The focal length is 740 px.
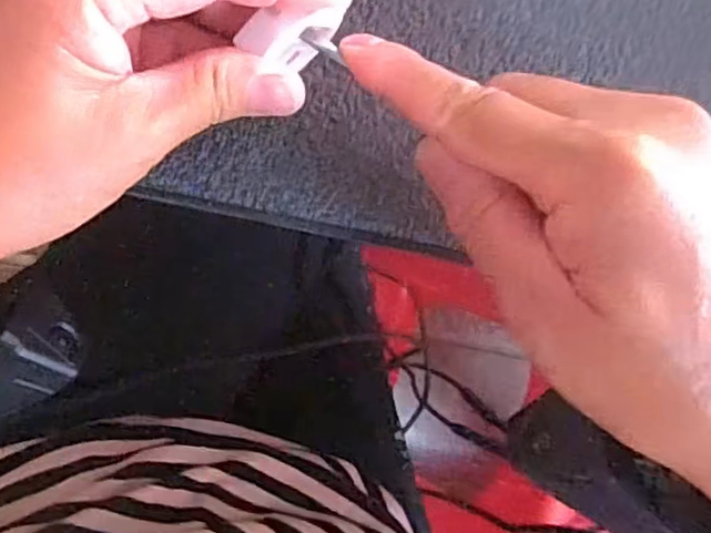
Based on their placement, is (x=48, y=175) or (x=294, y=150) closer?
(x=48, y=175)

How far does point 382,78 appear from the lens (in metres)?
0.206

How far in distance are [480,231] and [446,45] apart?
89mm

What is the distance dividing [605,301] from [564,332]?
0.013 m

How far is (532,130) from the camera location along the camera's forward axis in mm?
186

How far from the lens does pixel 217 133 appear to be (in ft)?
0.783

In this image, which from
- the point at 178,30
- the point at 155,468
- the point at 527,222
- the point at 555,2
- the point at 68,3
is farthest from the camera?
the point at 155,468

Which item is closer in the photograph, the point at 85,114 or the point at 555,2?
the point at 85,114

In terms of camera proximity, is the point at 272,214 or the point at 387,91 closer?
the point at 387,91

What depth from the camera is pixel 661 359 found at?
0.601ft

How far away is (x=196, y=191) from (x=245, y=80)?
5.2 cm

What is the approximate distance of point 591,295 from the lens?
0.603ft

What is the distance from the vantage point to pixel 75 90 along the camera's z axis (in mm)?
170

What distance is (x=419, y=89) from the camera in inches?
7.92

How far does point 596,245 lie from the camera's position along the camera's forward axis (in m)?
0.181

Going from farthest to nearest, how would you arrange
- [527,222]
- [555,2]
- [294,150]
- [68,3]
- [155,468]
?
[155,468], [555,2], [294,150], [527,222], [68,3]

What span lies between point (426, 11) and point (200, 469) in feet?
0.738

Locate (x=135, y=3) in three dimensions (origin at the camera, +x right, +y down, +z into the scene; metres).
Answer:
(-0.054, -0.066, 0.172)

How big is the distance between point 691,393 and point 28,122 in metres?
0.167

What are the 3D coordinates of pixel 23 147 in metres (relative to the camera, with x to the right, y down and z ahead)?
(-0.082, -0.029, 0.169)

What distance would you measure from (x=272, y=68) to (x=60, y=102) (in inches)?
2.41

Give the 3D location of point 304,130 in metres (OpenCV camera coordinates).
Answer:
(-0.017, -0.046, 0.247)

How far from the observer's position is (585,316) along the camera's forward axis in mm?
185
